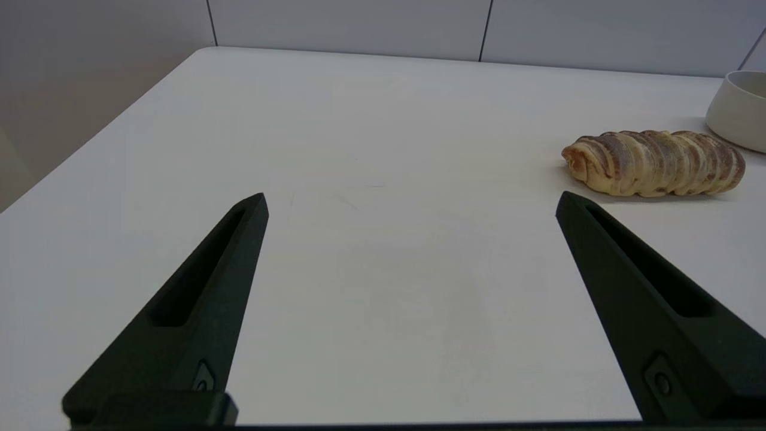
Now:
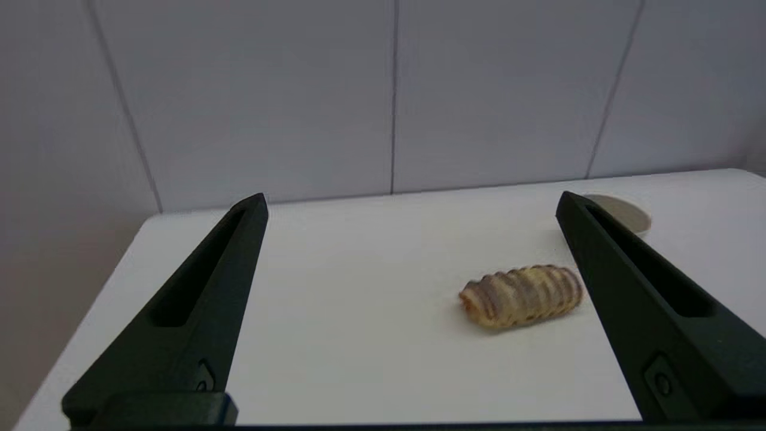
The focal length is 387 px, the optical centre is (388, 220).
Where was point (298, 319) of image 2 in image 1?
[356, 151]
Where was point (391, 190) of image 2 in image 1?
[480, 58]
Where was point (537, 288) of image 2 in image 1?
[682, 151]
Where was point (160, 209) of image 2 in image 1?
[216, 42]
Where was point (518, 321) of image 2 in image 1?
[643, 191]
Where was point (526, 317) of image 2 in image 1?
[656, 188]
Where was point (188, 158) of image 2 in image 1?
out of view
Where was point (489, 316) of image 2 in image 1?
[608, 174]
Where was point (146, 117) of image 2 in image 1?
out of view
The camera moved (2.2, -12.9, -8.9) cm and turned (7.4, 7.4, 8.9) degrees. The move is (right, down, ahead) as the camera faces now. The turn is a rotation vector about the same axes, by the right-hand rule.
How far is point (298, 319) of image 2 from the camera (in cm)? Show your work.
Same point in image 1: (356, 151)
Lens distortion: small
Without the rotation = (356, 151) rotated by (-7.4, -7.4, -8.9) degrees = (299, 210)
Shift in y = 210 − 319 = -109 px
Pixels from centre = 210 − 220 = -10 px
Depth = (focal length × move down − pixels from centre × move ahead) ÷ shift = (387 × (-12.9) − (-10) × (-8.9)) ÷ (-109) = (-4992.3 − 89) ÷ (-109) = -5081.3 ÷ (-109) = 46.6 cm
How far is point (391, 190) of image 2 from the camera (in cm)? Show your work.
Same point in image 1: (480, 58)
Lens distortion: small
Without the rotation = (480, 58) rotated by (-7.4, -7.4, -8.9) degrees = (405, 109)
Shift in y = 109 − 190 = -81 px
Pixels from centre = 109 − 220 = -111 px
Depth = (focal length × move down − pixels from centre × move ahead) ÷ shift = (387 × (-12.9) − (-111) × (-8.9)) ÷ (-81) = (-4992.3 − 987.9) ÷ (-81) = -5980.2 ÷ (-81) = 73.8 cm
